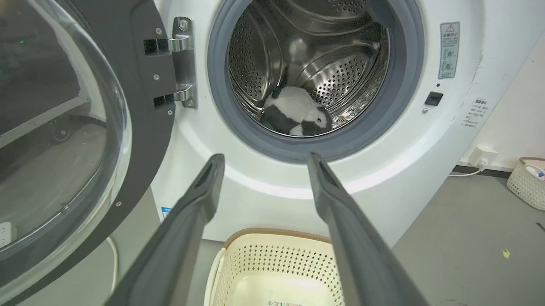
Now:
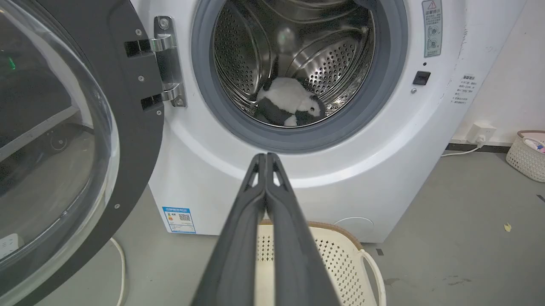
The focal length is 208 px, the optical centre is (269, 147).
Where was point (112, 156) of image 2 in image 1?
[123, 153]
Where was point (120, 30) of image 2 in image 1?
[141, 27]
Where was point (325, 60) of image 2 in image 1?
[334, 73]
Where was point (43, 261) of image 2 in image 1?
[40, 256]
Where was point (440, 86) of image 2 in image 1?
[452, 108]
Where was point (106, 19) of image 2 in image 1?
[129, 16]
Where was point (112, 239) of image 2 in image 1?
[109, 238]
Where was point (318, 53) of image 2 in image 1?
[328, 65]
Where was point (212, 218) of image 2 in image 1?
[210, 223]
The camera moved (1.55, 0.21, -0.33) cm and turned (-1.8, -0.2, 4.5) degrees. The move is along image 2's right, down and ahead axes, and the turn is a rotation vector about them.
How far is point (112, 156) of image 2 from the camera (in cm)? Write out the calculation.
Match in image 1: (123, 153)
Lens distortion: small
Corrected for the turn = (123, 153) rotated by (1.8, 0.2, -4.5) degrees = (125, 158)
Shift in x = 125 - 112 = 13 px
Pixels from centre = 125 - 269 = -144 px
Depth = (focal length × move right - pixels from centre × move ahead) / shift = (208 × 1.55 - (-144) × (-0.33)) / 13 = (322.4 - 47.52) / 13 = 274.88 / 13 = 21.1 cm
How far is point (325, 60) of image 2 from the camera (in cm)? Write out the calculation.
Match in image 1: (334, 73)
Lens distortion: small
Corrected for the turn = (334, 73) rotated by (1.8, 0.2, -4.5) degrees = (329, 60)
Shift in x = 329 - 325 = 4 px, too small to triangulate
Depth ≈ 66.0 cm
